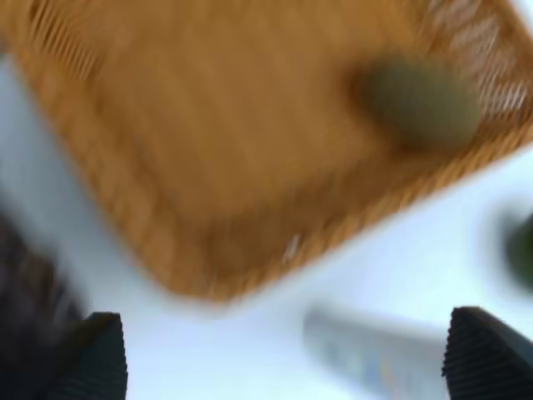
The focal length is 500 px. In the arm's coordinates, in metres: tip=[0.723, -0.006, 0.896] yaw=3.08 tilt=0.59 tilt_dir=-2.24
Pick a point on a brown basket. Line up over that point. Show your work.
Brown basket: pixel (204, 116)
Going straight down, the gripper lands at: (178, 283)
Gap right in the picture ~ 0.030 m
Gap up in the picture ~ 0.103 m
Picture right, in the arm's axes = (cos(yaw), sin(yaw)) = (cos(3.08), sin(3.08)) = (-0.998, 0.062)
Picture up, in the arm's axes = (-sin(yaw), cos(yaw)) = (-0.062, -0.998)
Move = gap right * picture right + gap up * picture up = 0.030 * (-0.998, 0.062) + 0.103 * (-0.062, -0.998) = (-0.036, -0.101) m
Target = tip + move = (0.723, -0.006) + (-0.036, -0.101) = (0.687, -0.107) m
Length of the move = sqrt((-0.036)**2 + (-0.101)**2) = 0.107 m
Lined up to begin with (within 0.02 m)? 0.107 >= 0.02, so no
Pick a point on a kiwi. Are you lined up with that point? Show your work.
Kiwi: pixel (430, 108)
Going straight down, the gripper lands at: (178, 283)
Gap right in the picture ~ 0.186 m
Gap up in the picture ~ 0.113 m
Picture right, in the arm's axes = (cos(yaw), sin(yaw)) = (cos(3.08), sin(3.08)) = (-0.998, 0.062)
Picture up, in the arm's axes = (-sin(yaw), cos(yaw)) = (-0.062, -0.998)
Move = gap right * picture right + gap up * picture up = 0.186 * (-0.998, 0.062) + 0.113 * (-0.062, -0.998) = (-0.193, -0.101) m
Target = tip + move = (0.723, -0.006) + (-0.193, -0.101) = (0.530, -0.107) m
Length of the move = sqrt((-0.193)**2 + (-0.101)**2) = 0.218 m
Lined up (within 0.02 m)? 0.218 >= 0.02, so no
